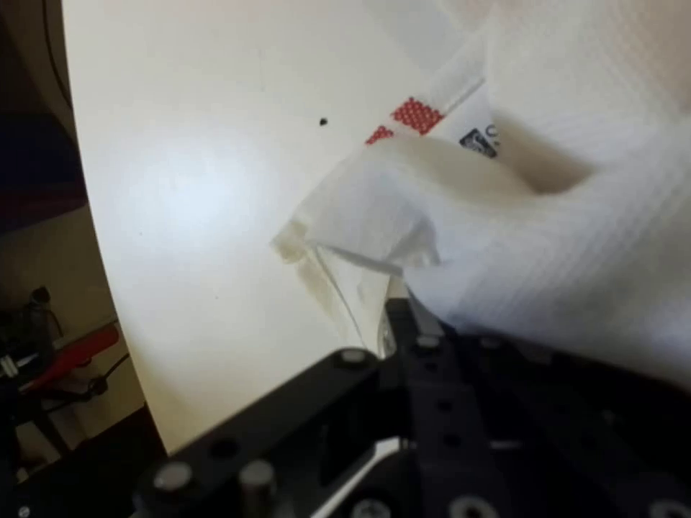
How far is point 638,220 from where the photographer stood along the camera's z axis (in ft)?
0.311

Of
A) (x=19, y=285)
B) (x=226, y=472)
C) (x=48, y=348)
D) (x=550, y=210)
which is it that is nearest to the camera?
(x=226, y=472)

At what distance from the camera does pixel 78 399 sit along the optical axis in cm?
162.6

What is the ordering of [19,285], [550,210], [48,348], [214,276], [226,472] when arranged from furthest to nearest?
[19,285], [48,348], [214,276], [550,210], [226,472]

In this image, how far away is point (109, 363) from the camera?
1601mm

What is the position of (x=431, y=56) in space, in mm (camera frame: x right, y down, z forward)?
(27, -64, 168)

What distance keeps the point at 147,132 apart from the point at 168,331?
4.36 inches

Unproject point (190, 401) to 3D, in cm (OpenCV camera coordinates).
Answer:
(-9.0, 8.3, 30.4)

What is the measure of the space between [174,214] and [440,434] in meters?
0.206

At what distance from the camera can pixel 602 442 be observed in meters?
0.090

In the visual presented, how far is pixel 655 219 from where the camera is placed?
0.093 m

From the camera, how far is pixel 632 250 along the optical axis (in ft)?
0.320

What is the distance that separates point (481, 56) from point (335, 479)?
12.3cm

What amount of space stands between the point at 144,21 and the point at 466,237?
190 millimetres

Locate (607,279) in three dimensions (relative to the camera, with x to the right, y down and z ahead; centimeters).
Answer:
(5.0, 0.4, 10.3)

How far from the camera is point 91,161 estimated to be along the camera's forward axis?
0.289 meters

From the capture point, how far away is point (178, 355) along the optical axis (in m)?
0.296

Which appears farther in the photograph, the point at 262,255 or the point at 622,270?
the point at 262,255

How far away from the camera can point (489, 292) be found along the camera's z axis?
0.393 feet

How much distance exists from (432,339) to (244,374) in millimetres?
163

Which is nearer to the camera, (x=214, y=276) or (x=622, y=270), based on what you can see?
(x=622, y=270)

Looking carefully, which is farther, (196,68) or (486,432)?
(196,68)

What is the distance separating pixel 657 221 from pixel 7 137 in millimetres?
1559
